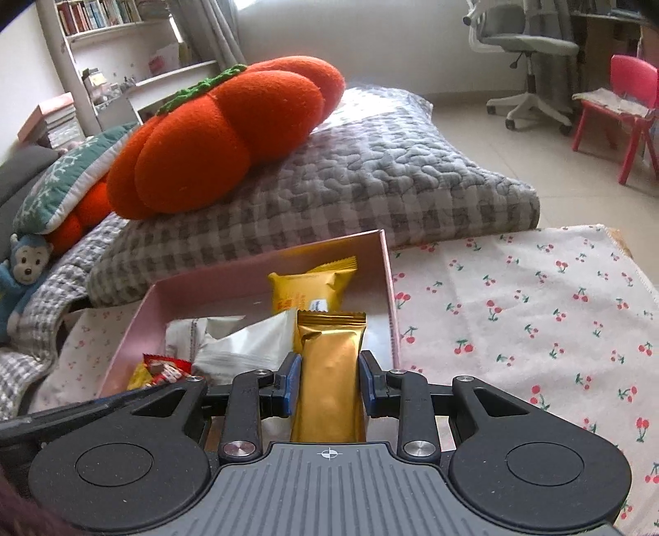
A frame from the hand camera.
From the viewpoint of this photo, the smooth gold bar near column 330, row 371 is 5.1 in away.
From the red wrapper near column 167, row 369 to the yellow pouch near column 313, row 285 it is 5.0 in.
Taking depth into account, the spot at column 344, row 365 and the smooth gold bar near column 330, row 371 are 0.3 in apart.
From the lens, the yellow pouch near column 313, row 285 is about 8.7 in away.
